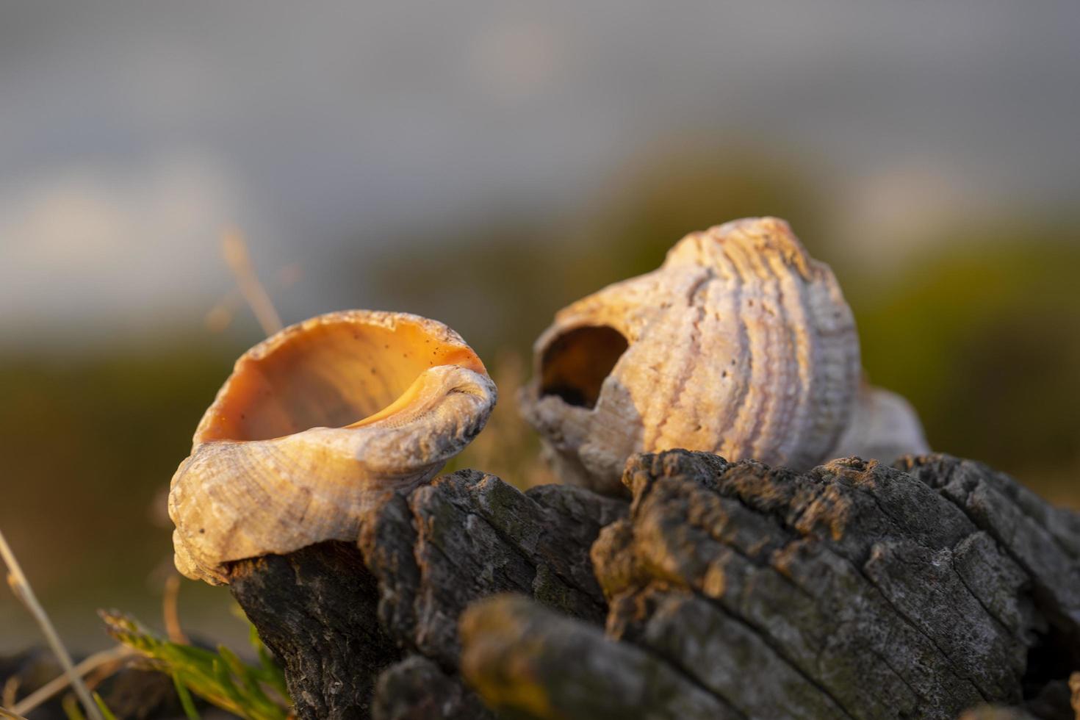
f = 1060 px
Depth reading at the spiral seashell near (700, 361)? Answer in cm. 19.1
